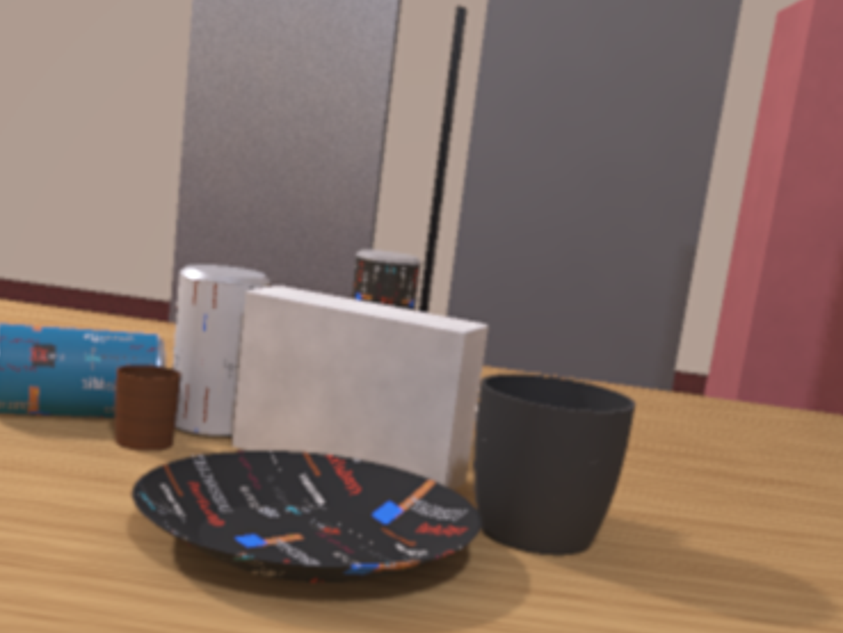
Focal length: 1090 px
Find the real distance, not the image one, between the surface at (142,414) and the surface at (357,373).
15.1 cm
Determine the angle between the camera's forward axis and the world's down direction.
82 degrees
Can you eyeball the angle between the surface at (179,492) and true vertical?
58 degrees
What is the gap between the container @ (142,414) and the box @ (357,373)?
4.0 cm
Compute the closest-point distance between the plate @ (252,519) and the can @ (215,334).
10.7 cm
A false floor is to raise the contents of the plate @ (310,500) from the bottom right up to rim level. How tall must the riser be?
2.3 cm
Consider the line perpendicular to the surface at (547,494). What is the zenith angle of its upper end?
82 degrees
